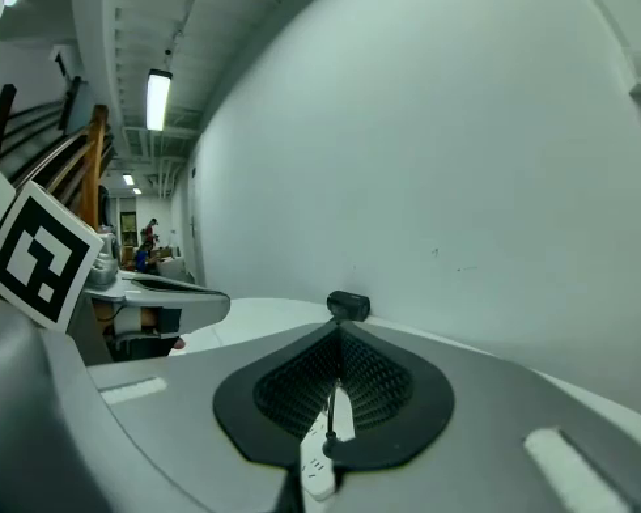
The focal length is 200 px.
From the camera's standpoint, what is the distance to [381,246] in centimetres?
51.2

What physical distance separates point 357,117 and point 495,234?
1.575ft

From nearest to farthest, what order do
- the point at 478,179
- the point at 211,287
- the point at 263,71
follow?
the point at 478,179 → the point at 263,71 → the point at 211,287

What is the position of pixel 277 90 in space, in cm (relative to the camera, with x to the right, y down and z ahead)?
(-22.7, -79.5, 75.3)

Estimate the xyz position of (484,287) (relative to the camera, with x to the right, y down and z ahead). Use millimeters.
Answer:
(340, 76, 337)

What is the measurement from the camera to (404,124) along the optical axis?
390mm

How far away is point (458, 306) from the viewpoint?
15.20 inches

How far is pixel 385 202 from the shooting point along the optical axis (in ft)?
1.574

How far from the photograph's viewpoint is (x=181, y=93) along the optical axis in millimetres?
1618

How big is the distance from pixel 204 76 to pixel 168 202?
4548 millimetres

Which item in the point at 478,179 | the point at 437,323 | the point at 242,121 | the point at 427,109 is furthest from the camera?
the point at 242,121

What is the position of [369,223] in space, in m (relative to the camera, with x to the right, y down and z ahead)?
(0.136, -0.091, 0.527)

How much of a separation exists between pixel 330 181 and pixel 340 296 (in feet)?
1.192

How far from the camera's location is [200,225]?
2.238 m

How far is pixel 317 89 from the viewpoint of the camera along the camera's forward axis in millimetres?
573

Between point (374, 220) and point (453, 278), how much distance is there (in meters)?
0.247

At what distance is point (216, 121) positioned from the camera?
1.542m

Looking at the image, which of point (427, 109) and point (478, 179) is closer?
point (478, 179)

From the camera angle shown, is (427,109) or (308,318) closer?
(427,109)

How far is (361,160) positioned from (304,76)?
20.22 inches

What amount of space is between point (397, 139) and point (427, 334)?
0.502 meters

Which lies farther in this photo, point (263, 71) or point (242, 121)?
point (242, 121)

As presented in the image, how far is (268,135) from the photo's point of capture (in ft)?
2.789
